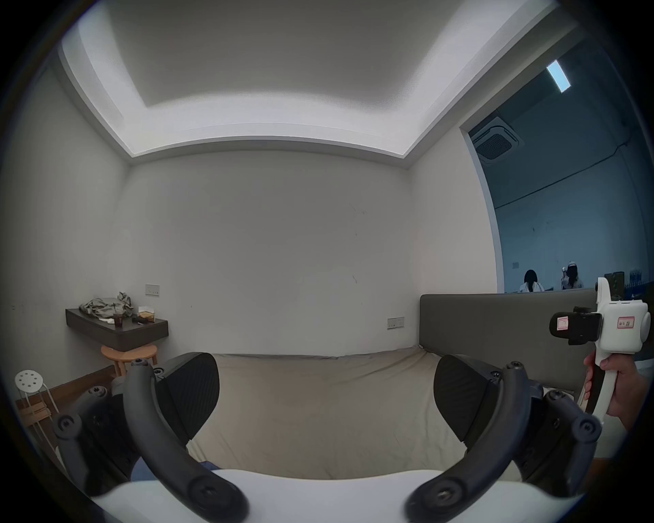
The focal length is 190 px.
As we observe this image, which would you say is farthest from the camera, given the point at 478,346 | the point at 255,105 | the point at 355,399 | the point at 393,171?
the point at 393,171

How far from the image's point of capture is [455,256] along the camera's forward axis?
1.299 meters

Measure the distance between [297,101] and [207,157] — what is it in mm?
1018

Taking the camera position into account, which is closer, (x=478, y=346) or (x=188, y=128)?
(x=478, y=346)

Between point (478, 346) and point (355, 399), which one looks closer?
point (355, 399)

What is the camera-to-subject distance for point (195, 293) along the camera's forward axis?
1.339 meters

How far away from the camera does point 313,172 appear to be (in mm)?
1673

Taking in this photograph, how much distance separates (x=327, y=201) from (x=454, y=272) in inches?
48.02

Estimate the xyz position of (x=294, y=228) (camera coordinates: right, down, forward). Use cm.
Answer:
(-26.4, -27.9, 156.7)

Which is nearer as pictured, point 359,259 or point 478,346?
point 478,346

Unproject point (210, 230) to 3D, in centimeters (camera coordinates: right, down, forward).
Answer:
(-97.6, -26.7, 142.9)

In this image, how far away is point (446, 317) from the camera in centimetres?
126.9

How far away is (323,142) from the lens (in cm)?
157.7

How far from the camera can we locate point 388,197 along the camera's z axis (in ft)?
5.859

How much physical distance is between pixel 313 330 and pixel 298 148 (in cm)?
164.8

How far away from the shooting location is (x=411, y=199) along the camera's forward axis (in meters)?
1.841

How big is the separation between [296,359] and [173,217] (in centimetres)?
164.0

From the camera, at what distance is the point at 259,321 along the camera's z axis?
1.414m

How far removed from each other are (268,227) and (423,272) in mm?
1464

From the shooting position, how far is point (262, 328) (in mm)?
1410

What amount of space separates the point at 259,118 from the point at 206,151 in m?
0.620

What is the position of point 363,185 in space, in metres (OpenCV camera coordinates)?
(0.350, -0.741, 1.749)

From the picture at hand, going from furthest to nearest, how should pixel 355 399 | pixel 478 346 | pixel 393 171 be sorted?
pixel 393 171, pixel 478 346, pixel 355 399
